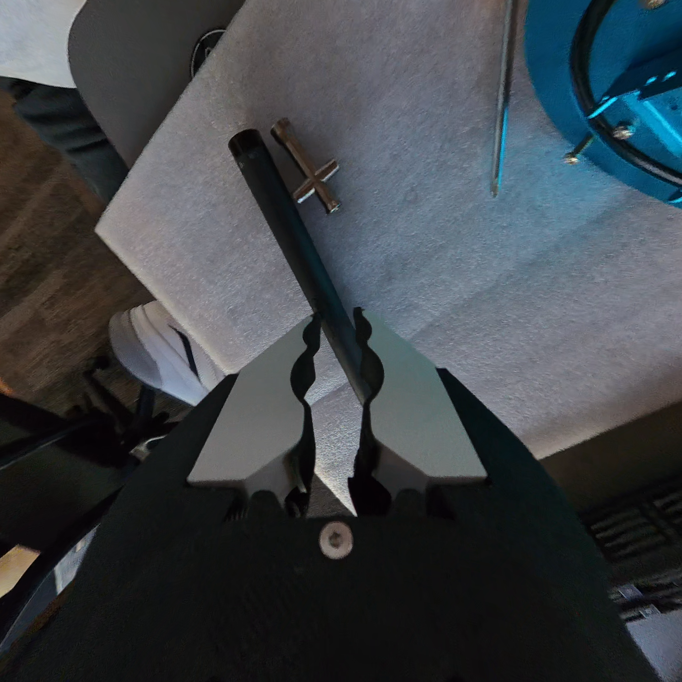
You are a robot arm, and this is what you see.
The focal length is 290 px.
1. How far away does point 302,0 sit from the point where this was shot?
approx. 12.3 cm
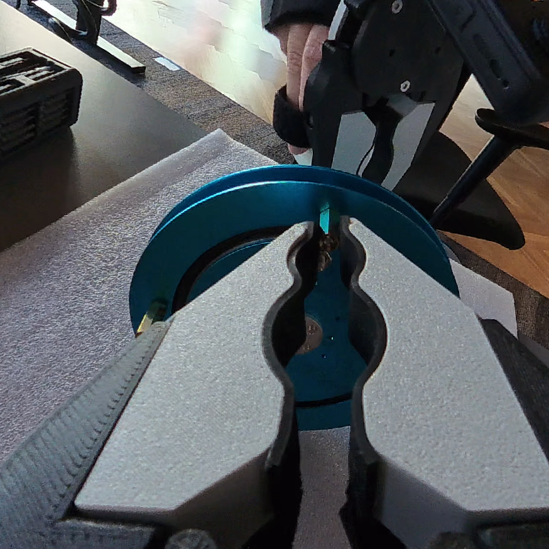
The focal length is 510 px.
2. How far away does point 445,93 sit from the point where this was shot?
approx. 26.4 cm
